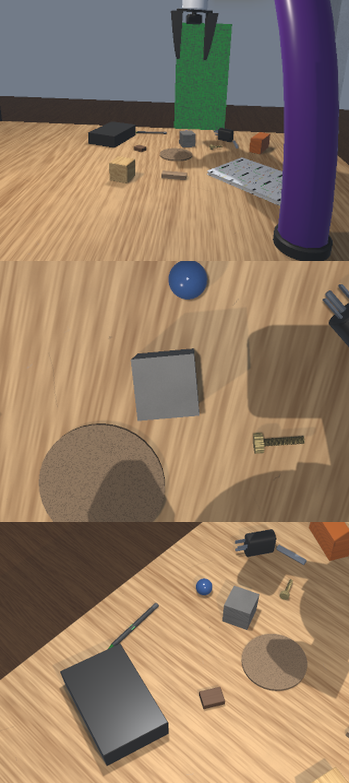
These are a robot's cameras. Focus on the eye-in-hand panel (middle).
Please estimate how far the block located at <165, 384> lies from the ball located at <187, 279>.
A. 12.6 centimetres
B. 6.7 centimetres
B. 6.7 centimetres
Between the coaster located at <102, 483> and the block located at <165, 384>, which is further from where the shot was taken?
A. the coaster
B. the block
A. the coaster
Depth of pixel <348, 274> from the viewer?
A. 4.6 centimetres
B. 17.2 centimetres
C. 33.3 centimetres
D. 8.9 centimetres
C. 33.3 centimetres
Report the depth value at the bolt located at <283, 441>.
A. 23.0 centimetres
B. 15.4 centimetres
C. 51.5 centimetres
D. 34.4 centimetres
D. 34.4 centimetres
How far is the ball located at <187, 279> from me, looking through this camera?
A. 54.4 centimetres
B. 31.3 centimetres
B. 31.3 centimetres
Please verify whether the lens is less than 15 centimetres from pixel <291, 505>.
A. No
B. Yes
A. No
